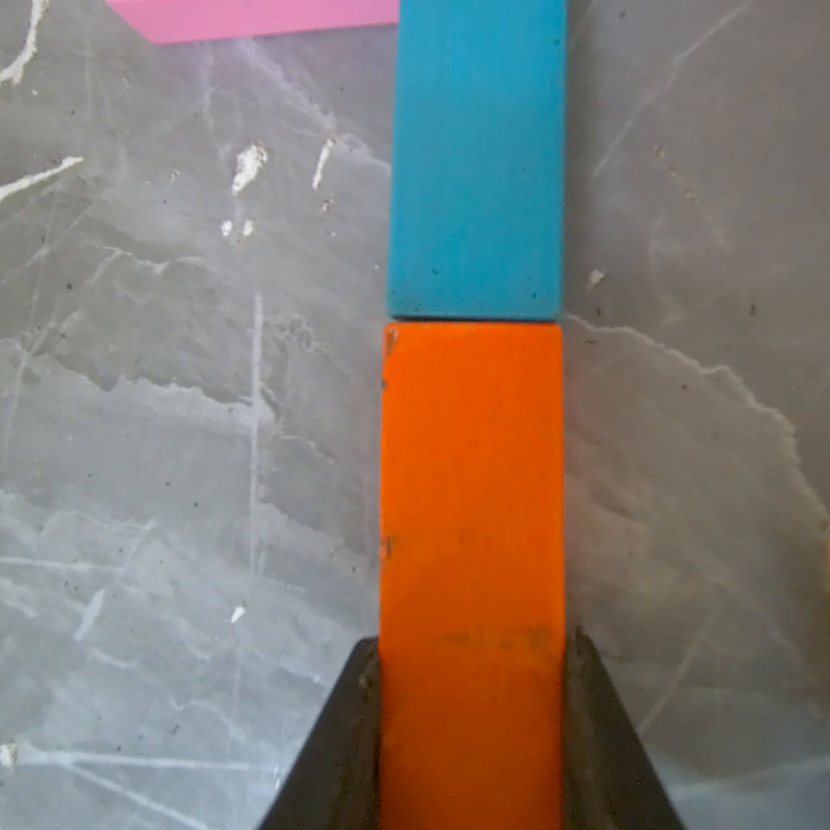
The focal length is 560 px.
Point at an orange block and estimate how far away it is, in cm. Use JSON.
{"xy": [470, 495], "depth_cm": 8.5}
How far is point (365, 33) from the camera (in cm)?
11.5
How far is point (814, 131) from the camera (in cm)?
9.7
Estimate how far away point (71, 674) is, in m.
0.116
